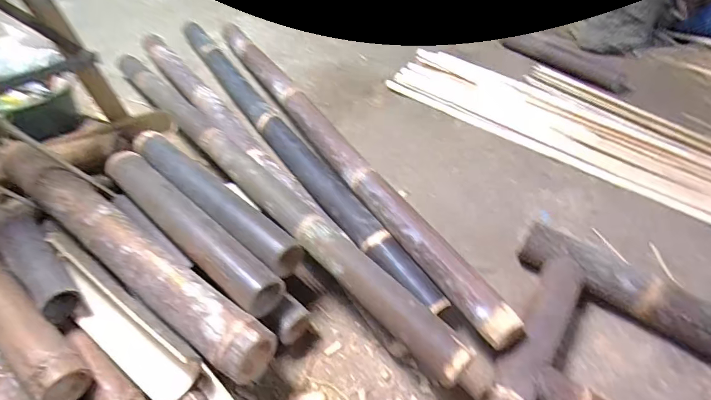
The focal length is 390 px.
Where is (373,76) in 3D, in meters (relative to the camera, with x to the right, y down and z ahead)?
(0.060, -0.412, 1.312)

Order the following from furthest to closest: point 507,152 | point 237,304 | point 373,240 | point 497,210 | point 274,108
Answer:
point 274,108, point 507,152, point 497,210, point 373,240, point 237,304

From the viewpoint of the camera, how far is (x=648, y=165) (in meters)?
0.911

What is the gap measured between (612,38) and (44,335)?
1.671 meters

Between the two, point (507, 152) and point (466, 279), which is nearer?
point (466, 279)

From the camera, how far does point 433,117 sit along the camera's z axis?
1135 millimetres

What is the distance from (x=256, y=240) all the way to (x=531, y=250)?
0.514m

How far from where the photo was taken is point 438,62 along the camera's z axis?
4.277 ft

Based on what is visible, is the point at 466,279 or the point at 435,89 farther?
the point at 435,89

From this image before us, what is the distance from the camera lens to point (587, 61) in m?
1.263

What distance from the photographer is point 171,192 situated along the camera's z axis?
786 mm

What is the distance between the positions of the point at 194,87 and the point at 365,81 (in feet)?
1.744

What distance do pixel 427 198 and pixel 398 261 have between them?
221 millimetres

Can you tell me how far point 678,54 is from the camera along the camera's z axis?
1201 millimetres

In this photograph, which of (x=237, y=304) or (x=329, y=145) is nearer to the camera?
(x=237, y=304)

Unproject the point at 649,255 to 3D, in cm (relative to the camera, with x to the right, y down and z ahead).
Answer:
(60.6, 11.4, 80.9)

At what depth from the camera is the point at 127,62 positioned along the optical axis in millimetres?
1275

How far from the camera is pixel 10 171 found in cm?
83.1

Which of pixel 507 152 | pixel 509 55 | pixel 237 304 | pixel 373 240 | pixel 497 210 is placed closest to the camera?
pixel 237 304

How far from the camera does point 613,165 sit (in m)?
0.956

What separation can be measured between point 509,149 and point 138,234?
2.824 ft

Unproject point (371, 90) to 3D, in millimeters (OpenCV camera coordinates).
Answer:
(52, -349, 1253)

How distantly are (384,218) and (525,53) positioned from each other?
93.1 centimetres
